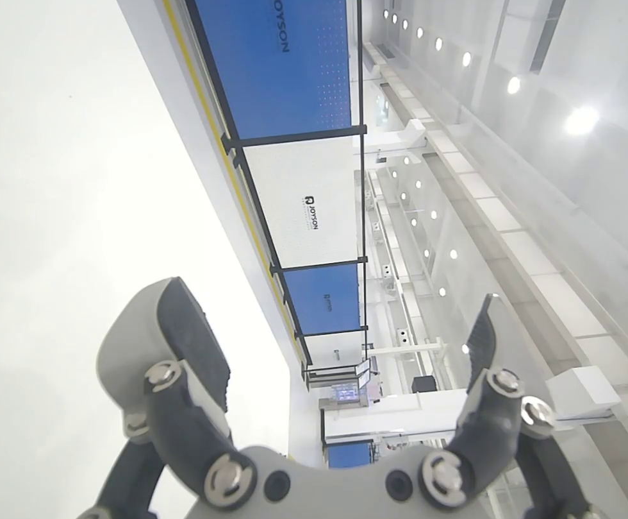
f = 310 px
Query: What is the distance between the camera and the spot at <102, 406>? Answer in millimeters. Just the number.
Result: 256
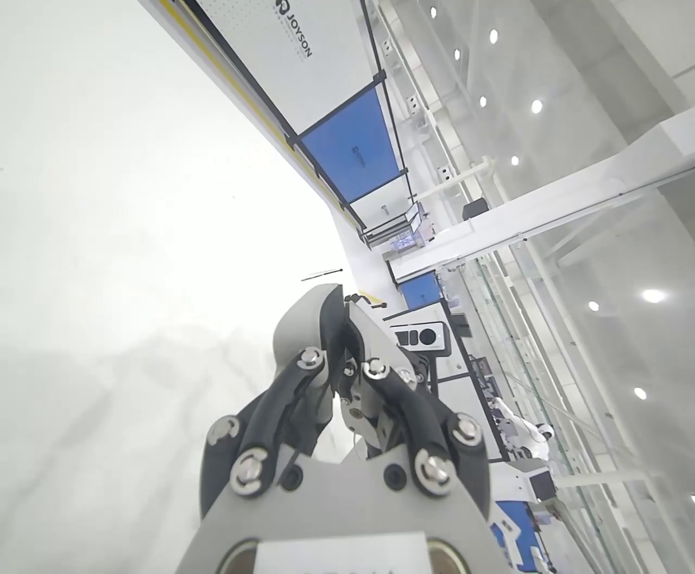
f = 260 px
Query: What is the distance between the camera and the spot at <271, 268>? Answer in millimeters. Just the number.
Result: 342
